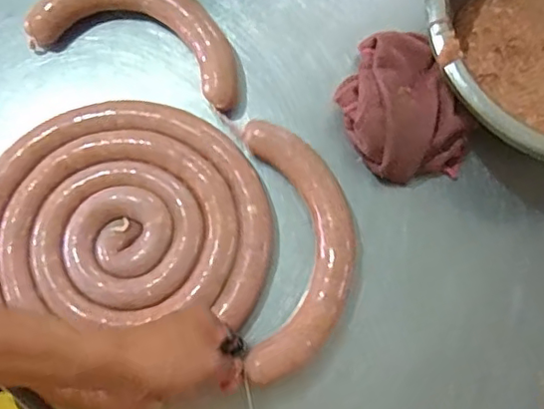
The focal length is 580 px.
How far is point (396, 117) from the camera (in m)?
0.547
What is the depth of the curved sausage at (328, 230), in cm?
55.5
